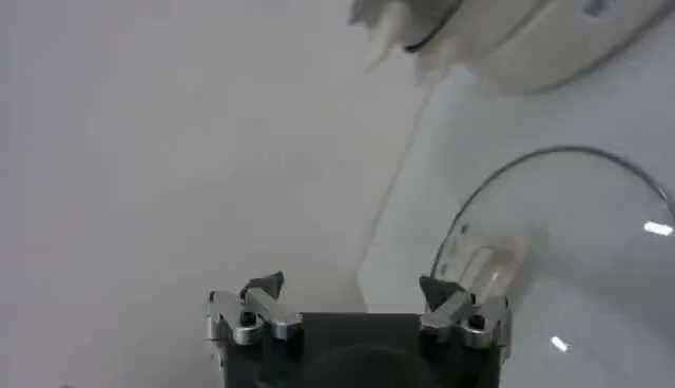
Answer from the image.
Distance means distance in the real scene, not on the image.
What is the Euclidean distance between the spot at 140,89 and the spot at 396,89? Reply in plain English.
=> Somewhere around 0.477 meters.
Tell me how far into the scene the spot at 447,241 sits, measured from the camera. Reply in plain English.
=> Looks like 0.465 meters.
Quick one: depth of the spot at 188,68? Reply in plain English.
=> It's roughly 0.630 meters from the lens.
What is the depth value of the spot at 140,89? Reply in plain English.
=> I'd estimate 0.630 meters.
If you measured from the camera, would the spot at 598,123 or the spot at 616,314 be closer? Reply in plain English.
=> Going with the spot at 616,314.
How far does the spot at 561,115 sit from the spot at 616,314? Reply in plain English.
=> 0.190 meters or so.
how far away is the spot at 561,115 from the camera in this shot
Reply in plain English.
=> Around 0.338 meters.
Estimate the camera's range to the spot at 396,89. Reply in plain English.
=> The depth is 0.683 meters.
